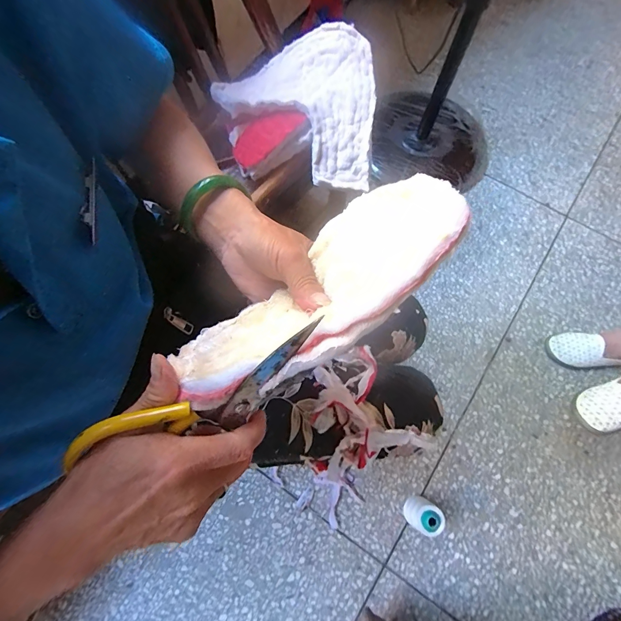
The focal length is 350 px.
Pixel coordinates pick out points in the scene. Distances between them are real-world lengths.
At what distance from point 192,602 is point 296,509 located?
269mm

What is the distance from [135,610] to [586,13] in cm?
225.0

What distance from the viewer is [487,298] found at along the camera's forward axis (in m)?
0.937

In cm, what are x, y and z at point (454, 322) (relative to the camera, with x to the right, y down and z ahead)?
(37.2, 3.1, 91.5)

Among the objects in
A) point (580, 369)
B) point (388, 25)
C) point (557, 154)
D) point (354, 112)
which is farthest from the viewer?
point (388, 25)

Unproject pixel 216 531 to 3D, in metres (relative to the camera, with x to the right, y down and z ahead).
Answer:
(-0.196, 0.460, 0.739)

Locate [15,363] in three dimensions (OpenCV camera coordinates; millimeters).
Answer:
(-206, 37, 248)

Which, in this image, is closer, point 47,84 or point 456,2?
point 47,84

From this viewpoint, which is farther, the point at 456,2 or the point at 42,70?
the point at 456,2

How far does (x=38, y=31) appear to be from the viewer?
216 millimetres

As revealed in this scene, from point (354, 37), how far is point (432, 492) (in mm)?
919

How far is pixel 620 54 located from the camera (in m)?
1.248

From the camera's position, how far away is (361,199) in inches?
10.60

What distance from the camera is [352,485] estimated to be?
0.766m

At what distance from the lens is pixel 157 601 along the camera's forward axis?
716 mm

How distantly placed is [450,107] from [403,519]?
1.188 meters

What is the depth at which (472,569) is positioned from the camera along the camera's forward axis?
2.410 ft

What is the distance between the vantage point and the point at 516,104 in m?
1.169

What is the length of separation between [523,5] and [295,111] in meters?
1.291

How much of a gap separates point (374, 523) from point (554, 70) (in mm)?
1518

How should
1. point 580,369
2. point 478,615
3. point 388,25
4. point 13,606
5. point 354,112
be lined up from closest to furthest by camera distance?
1. point 13,606
2. point 354,112
3. point 478,615
4. point 580,369
5. point 388,25

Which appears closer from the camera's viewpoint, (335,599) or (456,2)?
(335,599)

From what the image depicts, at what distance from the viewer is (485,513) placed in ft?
2.525
